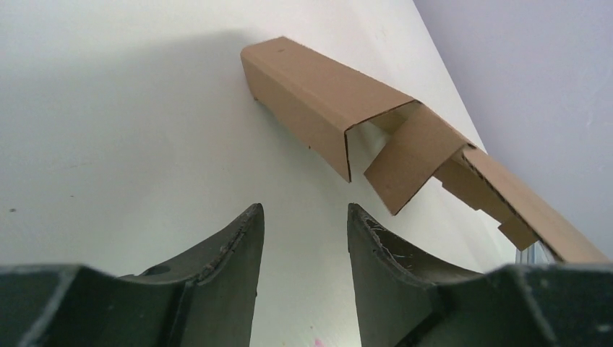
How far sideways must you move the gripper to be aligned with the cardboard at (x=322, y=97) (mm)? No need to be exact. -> right by 10
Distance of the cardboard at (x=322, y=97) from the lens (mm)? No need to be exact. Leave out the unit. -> 170
